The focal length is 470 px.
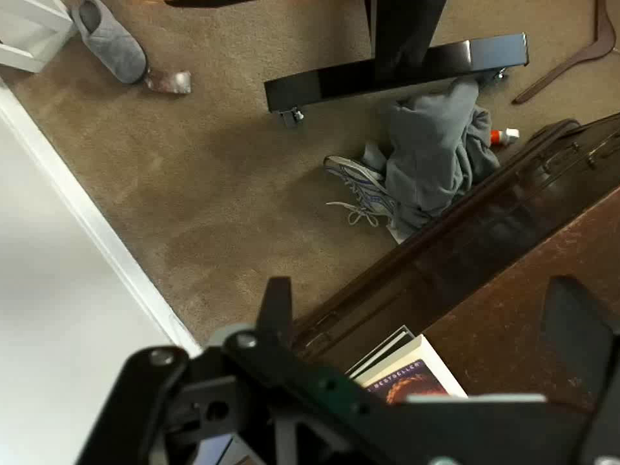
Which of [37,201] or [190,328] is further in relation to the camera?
[190,328]

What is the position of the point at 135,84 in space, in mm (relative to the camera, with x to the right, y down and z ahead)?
(-481, -410, 1338)

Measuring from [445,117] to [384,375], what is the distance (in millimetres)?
732

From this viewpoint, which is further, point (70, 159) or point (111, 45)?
point (70, 159)

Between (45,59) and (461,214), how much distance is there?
1.205 meters

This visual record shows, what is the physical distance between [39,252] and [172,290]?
0.377m

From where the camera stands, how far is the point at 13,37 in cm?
130.3

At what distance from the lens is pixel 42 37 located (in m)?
1.309

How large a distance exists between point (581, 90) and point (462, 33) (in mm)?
322

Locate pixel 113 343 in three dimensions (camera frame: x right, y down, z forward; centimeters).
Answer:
(-45.6, 25.8, 112.3)

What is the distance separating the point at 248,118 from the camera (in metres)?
1.300

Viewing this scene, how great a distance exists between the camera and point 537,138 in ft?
3.562

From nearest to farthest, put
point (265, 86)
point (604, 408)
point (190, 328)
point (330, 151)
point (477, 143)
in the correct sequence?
point (604, 408) → point (477, 143) → point (265, 86) → point (330, 151) → point (190, 328)

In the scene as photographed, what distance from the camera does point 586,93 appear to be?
112.9cm

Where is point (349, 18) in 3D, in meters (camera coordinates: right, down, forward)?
(0.103, -0.558, 1.234)

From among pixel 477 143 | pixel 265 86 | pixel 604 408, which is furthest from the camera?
pixel 265 86

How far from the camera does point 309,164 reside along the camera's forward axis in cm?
128.8

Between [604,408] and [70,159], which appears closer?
[604,408]

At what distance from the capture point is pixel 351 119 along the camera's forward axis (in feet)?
4.109

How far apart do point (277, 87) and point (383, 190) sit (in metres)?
0.361

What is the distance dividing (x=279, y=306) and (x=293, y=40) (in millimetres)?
1242

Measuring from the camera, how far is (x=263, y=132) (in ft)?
4.260

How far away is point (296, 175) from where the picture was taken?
1.299 meters
